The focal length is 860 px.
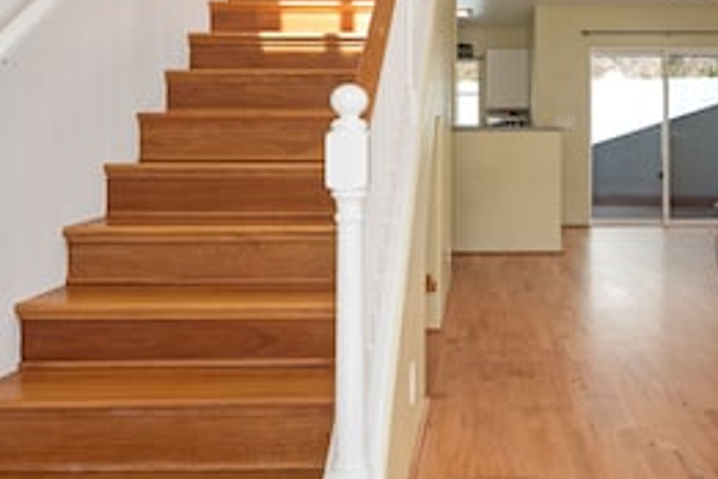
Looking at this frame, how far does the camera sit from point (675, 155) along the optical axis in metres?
10.4

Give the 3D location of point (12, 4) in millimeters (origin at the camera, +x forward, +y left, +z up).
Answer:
(2592, 961, 676)

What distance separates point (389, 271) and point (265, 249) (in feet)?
2.05

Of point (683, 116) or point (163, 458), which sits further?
point (683, 116)

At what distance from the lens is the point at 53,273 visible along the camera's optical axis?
2858 millimetres

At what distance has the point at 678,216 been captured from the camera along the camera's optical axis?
10173 mm

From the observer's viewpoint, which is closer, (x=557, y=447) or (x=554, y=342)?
(x=557, y=447)

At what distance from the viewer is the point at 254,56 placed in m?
3.83

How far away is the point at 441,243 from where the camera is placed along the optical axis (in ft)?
15.0

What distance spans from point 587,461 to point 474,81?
8.48 m

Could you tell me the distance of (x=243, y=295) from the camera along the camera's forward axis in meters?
2.76

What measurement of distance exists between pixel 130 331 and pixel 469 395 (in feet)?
4.78

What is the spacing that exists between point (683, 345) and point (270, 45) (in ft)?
7.98

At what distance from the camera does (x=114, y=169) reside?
317 cm

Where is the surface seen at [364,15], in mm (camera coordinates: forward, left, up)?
(4050, -34, 1063)

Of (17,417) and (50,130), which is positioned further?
(50,130)

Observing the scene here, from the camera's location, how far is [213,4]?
4092 millimetres

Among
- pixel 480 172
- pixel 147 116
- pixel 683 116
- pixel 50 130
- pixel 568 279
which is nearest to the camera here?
pixel 50 130

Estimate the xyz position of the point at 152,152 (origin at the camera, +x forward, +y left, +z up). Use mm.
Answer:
(3397, 750, 337)

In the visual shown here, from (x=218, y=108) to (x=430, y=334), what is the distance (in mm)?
1498

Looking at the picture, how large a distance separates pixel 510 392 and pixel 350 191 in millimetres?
1956

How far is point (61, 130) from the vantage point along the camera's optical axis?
9.48 feet

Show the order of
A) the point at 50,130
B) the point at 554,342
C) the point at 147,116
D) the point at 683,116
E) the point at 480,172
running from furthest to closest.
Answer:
the point at 683,116, the point at 480,172, the point at 554,342, the point at 147,116, the point at 50,130
